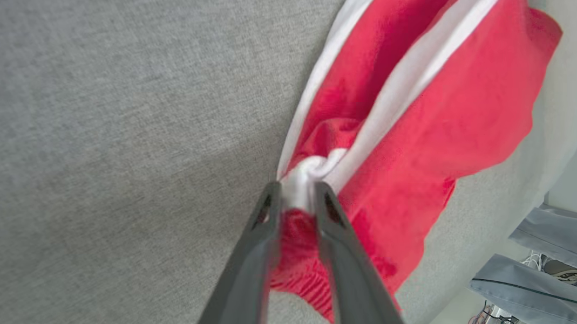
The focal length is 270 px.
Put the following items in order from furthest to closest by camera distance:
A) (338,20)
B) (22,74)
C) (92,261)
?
(338,20) → (92,261) → (22,74)

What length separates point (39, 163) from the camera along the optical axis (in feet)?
0.361

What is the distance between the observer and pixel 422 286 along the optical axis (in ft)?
0.864

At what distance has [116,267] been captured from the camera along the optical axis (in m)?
0.129

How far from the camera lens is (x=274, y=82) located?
0.485ft

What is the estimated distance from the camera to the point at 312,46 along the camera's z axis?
15.5cm

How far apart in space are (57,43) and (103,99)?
0.088ft

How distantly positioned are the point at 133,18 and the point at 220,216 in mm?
103

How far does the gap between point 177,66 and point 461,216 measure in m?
0.286

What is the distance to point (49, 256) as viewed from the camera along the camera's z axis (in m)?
0.116

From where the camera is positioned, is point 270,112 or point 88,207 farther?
point 270,112

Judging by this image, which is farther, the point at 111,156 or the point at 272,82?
the point at 272,82

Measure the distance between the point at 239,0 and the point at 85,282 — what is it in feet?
0.503

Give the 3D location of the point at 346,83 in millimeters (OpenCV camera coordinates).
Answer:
(33, -44, 148)

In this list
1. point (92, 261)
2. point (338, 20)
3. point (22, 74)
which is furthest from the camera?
point (338, 20)

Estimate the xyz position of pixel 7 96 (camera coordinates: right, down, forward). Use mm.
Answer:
(-109, -25, 103)

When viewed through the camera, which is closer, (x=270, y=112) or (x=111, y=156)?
(x=111, y=156)

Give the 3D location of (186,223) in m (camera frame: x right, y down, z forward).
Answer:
(-0.052, 0.032, 0.140)

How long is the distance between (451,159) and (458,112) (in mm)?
35

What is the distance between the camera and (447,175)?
0.644ft

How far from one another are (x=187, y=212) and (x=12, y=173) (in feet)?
0.229

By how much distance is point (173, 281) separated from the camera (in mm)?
142

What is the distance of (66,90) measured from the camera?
110 mm
